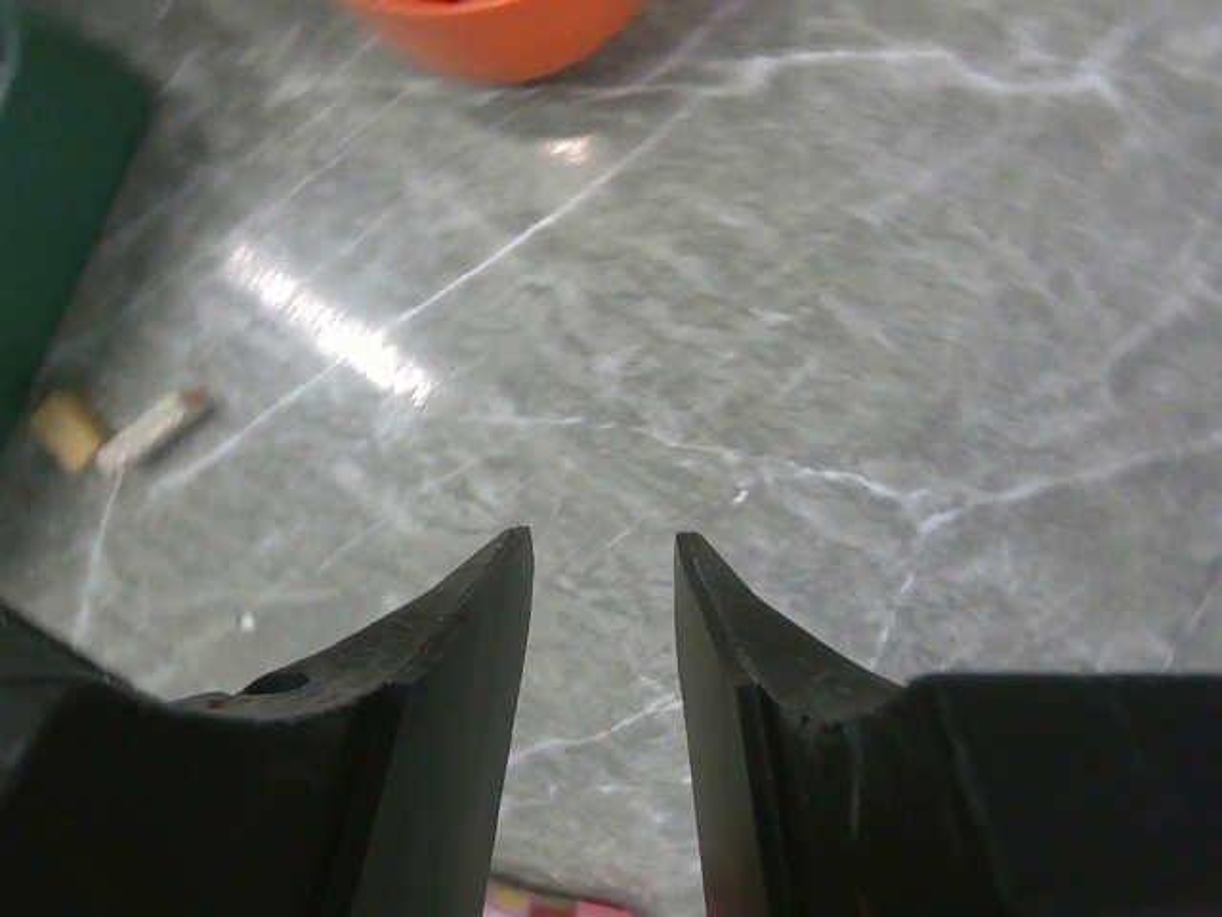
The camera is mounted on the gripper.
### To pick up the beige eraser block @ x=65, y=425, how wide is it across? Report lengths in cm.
Roughly 3.5 centimeters.

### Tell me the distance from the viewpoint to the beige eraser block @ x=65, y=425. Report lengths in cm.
Roughly 36.3 centimeters.

